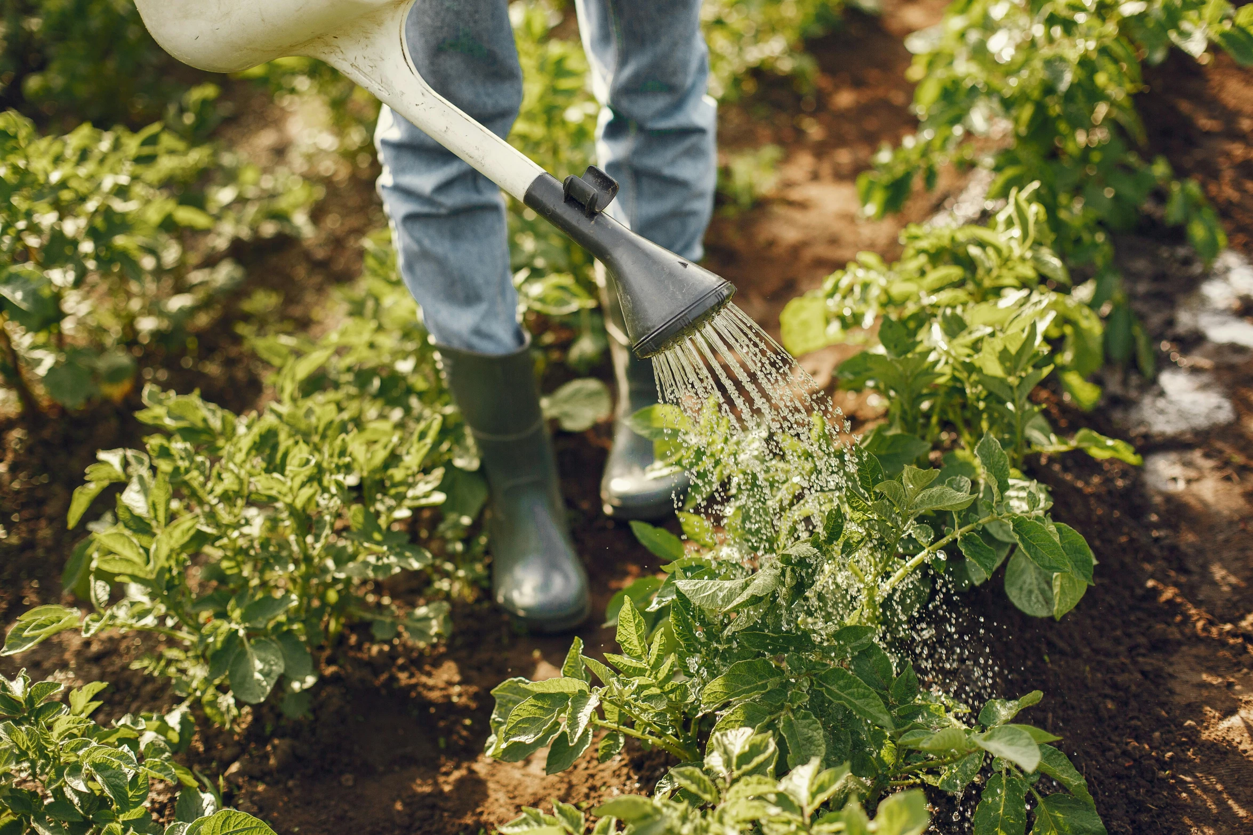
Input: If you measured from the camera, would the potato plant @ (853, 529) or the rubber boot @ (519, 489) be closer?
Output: The potato plant
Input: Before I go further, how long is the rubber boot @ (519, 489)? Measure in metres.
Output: 0.319 metres
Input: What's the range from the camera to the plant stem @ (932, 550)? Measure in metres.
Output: 1.169 metres
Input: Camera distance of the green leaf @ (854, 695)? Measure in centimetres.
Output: 108.7 centimetres
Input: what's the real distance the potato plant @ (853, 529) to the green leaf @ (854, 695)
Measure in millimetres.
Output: 179 millimetres
